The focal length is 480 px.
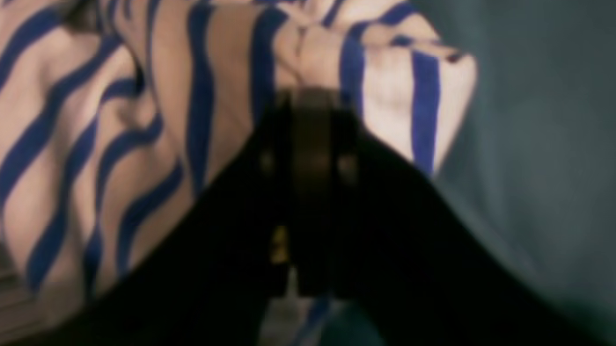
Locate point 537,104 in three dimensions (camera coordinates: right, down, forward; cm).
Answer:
(5.8, -1.8, 12.0)

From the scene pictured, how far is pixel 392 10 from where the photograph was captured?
0.446 ft

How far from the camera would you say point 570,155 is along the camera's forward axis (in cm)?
11.5

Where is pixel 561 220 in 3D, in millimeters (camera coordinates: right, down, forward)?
(63, 12, 118)

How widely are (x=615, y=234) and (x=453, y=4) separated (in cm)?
7.2

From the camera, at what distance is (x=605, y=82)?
0.360 ft

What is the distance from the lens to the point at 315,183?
0.089 metres

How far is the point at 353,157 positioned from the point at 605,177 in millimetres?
65

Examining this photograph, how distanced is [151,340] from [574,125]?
0.105 metres

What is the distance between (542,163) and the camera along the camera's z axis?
0.393 feet

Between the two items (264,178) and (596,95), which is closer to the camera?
(264,178)

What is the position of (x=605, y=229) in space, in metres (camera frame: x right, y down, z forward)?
(0.070, 0.013, 0.112)

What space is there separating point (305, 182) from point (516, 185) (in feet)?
0.213

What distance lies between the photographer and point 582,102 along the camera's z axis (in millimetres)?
113

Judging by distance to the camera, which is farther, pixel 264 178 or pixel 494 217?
pixel 494 217

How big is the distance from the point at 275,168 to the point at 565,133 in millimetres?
74

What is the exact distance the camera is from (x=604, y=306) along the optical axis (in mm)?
113

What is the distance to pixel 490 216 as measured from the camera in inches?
5.08

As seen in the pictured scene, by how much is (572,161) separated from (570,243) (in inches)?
0.80

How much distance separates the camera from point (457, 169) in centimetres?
13.5

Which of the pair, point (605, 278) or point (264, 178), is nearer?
point (264, 178)
